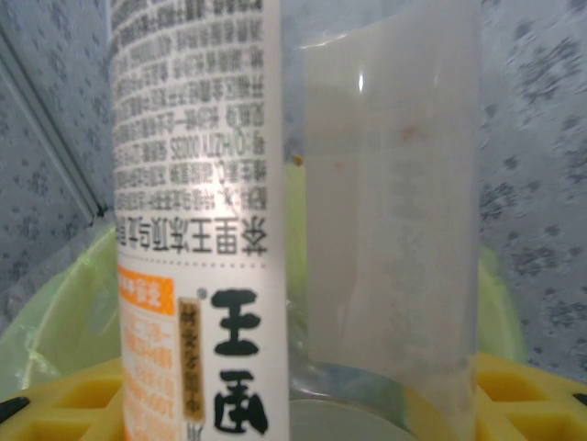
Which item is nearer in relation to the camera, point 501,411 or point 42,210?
point 501,411

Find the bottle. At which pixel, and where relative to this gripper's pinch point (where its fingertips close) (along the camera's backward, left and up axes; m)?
(192, 229), offset (0.046, 0.015, 0.034)

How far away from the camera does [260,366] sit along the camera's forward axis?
0.05 metres

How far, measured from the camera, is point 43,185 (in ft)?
2.22

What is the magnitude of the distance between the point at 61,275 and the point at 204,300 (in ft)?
0.73

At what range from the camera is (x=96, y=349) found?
23.9 cm

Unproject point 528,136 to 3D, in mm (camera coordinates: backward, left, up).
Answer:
(-309, -204, 73)

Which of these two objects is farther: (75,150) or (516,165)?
(75,150)

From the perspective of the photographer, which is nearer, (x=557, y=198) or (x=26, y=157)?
(x=557, y=198)

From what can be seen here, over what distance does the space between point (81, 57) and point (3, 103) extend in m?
0.19

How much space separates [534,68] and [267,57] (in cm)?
31.3

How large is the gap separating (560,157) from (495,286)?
0.18 metres

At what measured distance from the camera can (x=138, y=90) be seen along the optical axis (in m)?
0.05

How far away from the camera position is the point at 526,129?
1.003 feet

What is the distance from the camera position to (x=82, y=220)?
0.77m

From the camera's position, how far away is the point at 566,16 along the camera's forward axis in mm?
250

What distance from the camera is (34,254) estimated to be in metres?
0.70

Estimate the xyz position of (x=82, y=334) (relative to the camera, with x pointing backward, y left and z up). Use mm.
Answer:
(-224, 134, -72)
